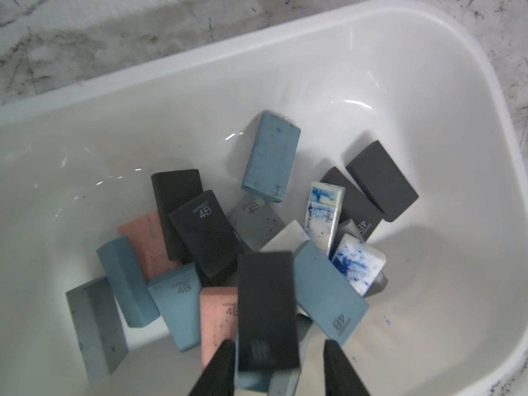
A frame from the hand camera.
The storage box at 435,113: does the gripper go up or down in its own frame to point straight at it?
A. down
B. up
B.

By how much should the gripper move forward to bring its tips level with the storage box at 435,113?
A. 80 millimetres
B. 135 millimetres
A.

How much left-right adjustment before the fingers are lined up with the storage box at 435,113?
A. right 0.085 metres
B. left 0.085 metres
A.

